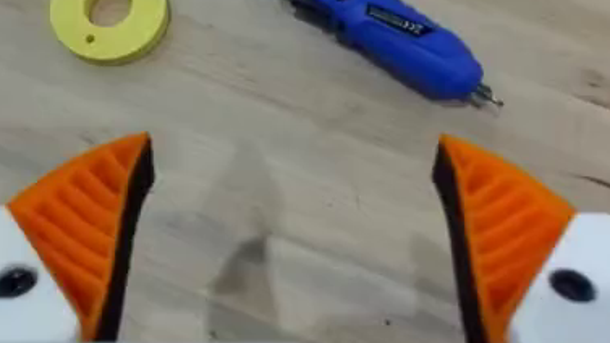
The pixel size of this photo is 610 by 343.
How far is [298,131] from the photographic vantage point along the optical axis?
0.44m

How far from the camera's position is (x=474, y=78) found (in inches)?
16.28

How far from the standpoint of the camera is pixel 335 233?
0.43 meters

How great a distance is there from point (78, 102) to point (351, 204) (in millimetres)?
218

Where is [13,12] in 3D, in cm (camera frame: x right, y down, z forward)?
(-23.0, -12.5, 44.7)

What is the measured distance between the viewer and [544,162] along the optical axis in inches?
17.53

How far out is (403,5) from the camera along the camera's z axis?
424 millimetres

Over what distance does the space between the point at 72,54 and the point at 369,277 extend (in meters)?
0.28

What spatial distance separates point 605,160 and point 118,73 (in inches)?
14.55

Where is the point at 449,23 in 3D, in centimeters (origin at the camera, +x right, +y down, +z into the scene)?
(11.3, -11.7, 46.3)

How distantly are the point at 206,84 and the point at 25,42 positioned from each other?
5.75 inches

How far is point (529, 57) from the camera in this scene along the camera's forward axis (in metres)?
0.46

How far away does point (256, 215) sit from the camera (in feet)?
1.40

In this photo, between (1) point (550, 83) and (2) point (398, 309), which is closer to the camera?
(2) point (398, 309)

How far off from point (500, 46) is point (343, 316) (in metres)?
0.24

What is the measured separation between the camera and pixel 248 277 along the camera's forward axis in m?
0.42

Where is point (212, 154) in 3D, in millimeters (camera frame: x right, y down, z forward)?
(-68, -13, 434)

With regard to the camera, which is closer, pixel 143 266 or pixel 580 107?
pixel 143 266

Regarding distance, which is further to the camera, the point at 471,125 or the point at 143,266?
the point at 471,125

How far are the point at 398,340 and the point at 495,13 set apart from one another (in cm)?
26.0

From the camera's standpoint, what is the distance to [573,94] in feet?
1.50
